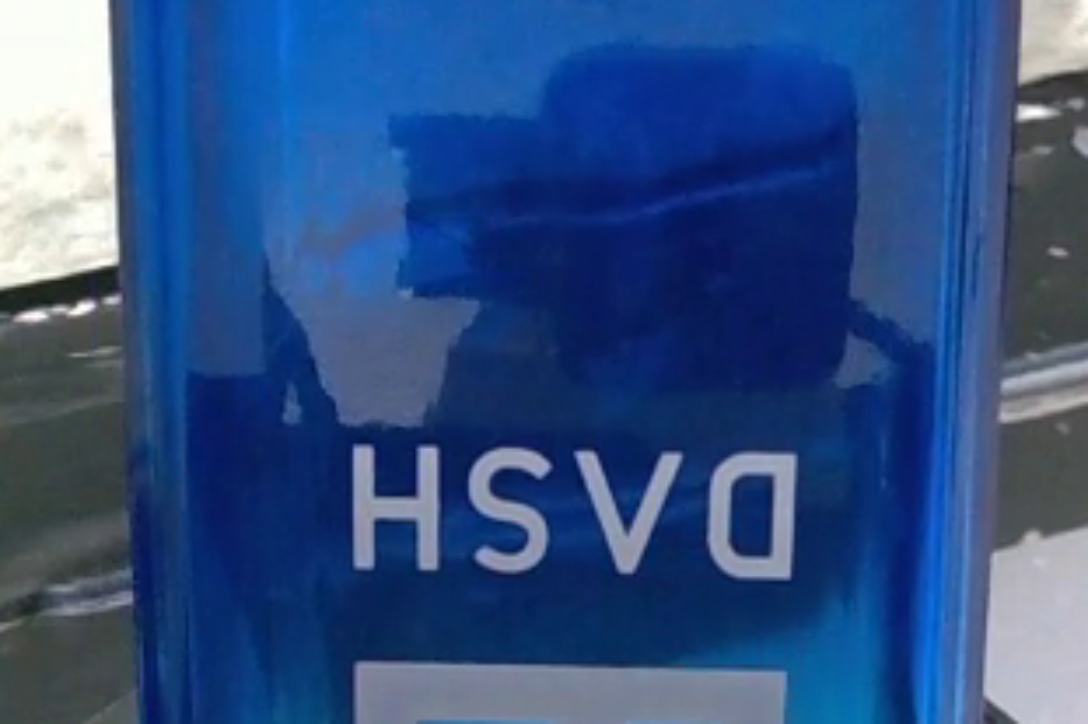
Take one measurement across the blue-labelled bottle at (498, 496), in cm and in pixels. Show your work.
Real span ≈ 5.7 cm
Edges: (138, 496), (984, 496)
Span in the image = 984 - 138 = 846 px
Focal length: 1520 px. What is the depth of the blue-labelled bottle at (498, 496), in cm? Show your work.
Distance = focal length × real span / span in the image = 1520 × 5.7 / 846 = 10.2 cm
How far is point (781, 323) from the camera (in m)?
0.098
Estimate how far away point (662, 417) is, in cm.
9.9
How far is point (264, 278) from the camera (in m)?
0.097
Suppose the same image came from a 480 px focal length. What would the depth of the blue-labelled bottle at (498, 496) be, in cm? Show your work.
Distance = focal length × real span / span in the image = 480 × 5.7 / 846 = 3.2 cm
